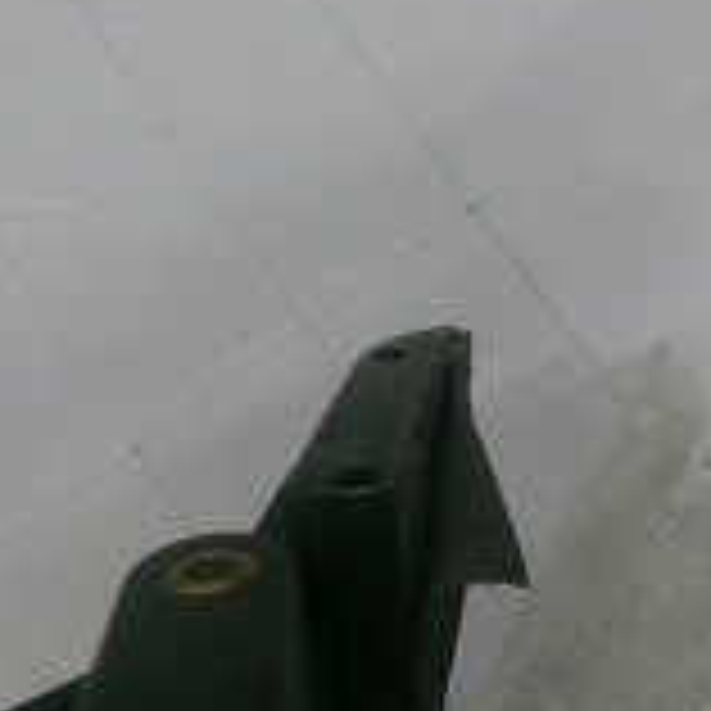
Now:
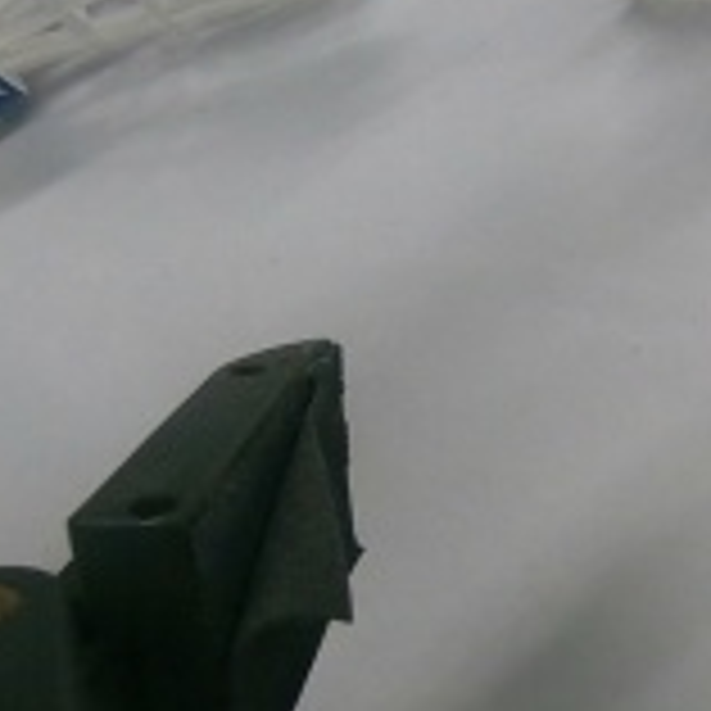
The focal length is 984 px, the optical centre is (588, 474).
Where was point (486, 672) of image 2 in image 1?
out of view
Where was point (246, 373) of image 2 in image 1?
on the gripper
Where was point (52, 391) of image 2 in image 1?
out of view
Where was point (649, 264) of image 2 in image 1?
out of view
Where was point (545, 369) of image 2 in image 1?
out of view
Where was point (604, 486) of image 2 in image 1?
out of view
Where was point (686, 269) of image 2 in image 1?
out of view
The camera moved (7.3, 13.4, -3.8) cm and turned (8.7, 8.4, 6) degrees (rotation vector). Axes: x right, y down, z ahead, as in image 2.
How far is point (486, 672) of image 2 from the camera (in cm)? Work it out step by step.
Same point in image 1: out of view, so can't triangulate
Estimated depth ≈ 14.3 cm
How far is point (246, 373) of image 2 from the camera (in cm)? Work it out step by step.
Same point in image 1: it moves with the camera, so can't triangulate
Estimated depth ≈ 9.9 cm
